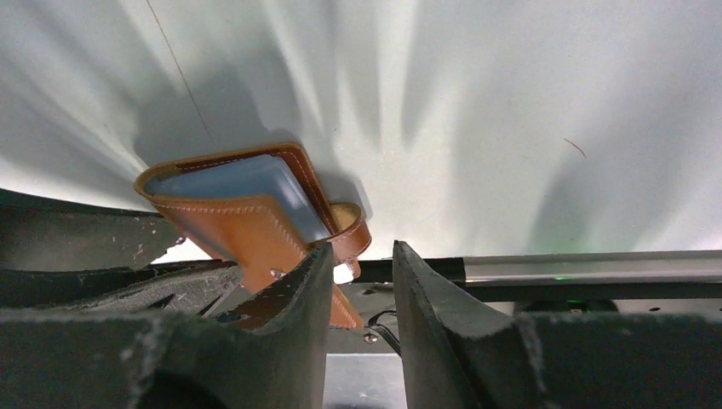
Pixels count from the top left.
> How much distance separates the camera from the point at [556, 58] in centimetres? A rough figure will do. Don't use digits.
Twelve centimetres
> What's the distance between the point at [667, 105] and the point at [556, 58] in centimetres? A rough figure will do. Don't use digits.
Five centimetres
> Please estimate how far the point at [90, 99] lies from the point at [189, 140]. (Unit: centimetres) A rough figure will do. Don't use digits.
Four centimetres
